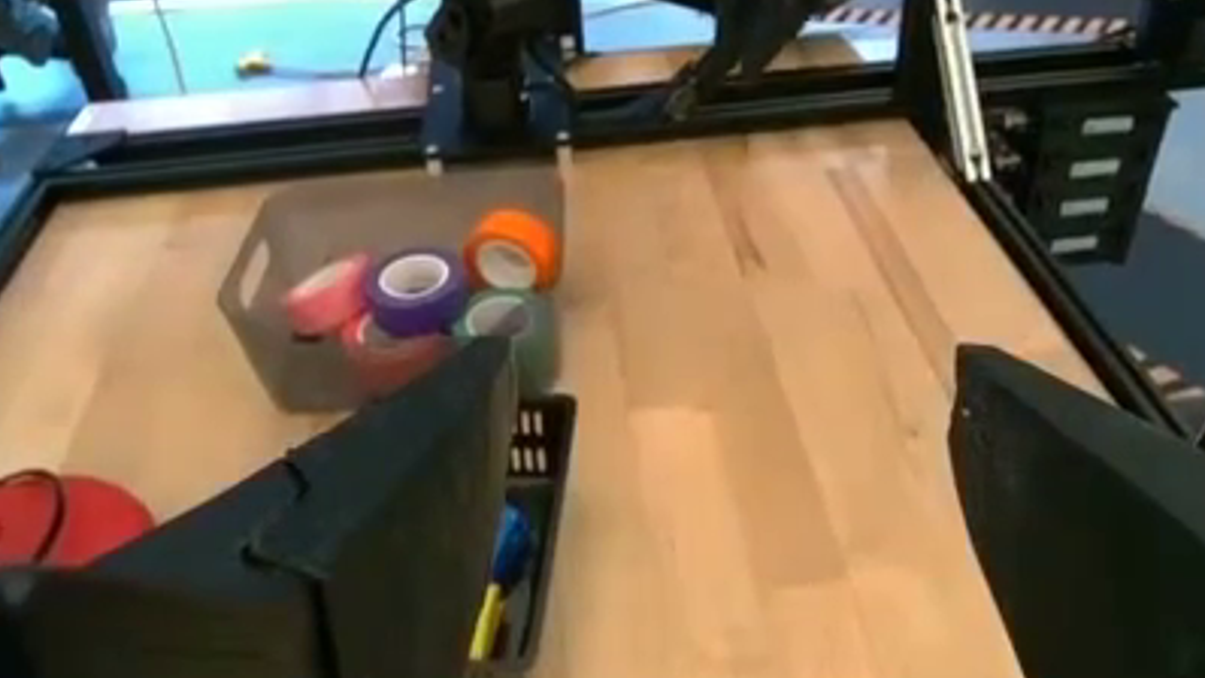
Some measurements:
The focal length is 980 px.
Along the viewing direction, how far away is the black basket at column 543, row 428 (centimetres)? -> roughly 52.4 cm
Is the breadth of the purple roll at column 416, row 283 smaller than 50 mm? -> no
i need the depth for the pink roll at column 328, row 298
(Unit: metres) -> roughly 0.615 m
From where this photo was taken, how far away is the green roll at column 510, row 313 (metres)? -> roughly 0.621 m
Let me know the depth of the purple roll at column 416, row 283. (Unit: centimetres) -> roughly 60.6 cm
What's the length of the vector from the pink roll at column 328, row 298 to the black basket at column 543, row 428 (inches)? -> roughly 7.1 in
